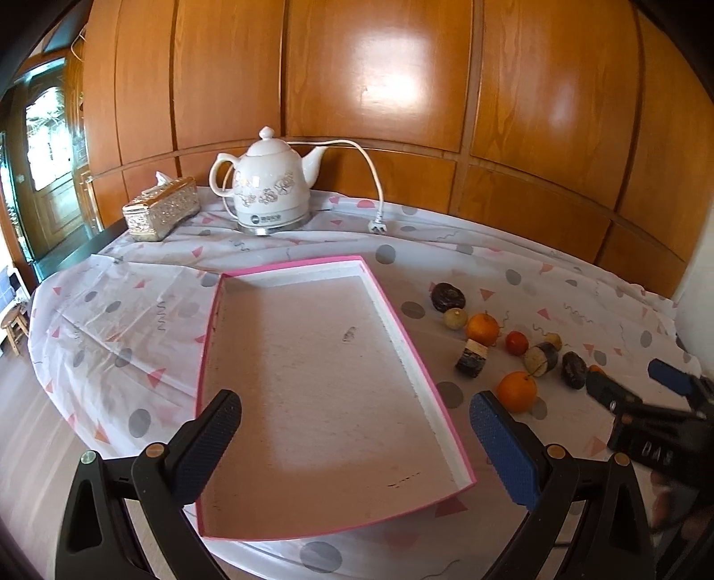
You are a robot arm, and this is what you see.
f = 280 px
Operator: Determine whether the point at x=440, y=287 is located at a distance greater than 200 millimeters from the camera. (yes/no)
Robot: yes
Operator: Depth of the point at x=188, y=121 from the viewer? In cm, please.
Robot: approximately 51.1 centimeters
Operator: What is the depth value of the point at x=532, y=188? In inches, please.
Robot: approximately 17.0 inches
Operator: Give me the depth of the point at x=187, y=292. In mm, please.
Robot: approximately 341 millimeters
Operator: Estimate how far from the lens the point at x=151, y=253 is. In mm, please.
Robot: approximately 426 millimeters
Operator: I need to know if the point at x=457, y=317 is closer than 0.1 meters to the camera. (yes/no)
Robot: no
